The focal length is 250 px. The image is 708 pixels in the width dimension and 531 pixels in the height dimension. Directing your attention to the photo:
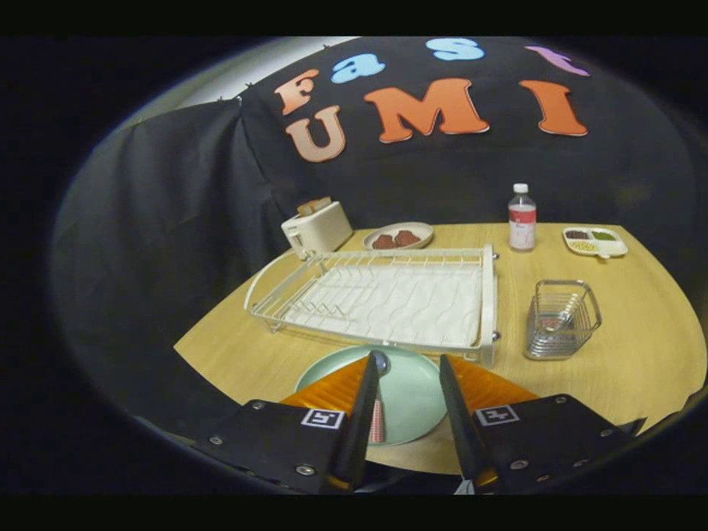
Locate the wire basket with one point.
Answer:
(562, 320)

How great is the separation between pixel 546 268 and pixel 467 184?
1.481 ft

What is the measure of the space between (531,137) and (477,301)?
0.604 m

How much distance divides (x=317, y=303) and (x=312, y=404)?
1.438ft

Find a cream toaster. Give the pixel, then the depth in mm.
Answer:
(316, 227), 690 mm

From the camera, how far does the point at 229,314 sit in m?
0.607

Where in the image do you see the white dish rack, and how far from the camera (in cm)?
[487,296], 22.1 cm

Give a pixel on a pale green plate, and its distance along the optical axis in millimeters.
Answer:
(415, 404), 244 millimeters

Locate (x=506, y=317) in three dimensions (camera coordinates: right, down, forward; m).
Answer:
(0.233, 0.092, 0.318)

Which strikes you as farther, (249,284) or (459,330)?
(249,284)

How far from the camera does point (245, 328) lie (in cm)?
52.1

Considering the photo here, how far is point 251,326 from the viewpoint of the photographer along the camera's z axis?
0.517 meters

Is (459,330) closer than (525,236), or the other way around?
(459,330)

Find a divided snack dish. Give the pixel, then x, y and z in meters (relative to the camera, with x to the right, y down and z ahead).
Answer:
[595,242], at (0.543, -0.073, 0.356)

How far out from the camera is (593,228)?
1.310 ft

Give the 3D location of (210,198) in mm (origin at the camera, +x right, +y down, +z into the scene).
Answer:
(-739, -388, 1048)

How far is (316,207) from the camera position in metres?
0.728

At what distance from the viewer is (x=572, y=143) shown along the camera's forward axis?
408 millimetres

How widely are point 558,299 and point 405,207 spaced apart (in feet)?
2.300

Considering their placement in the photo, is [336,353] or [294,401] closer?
[294,401]

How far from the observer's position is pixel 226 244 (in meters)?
1.154

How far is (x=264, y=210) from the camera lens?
122.2 centimetres

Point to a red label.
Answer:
(522, 217)
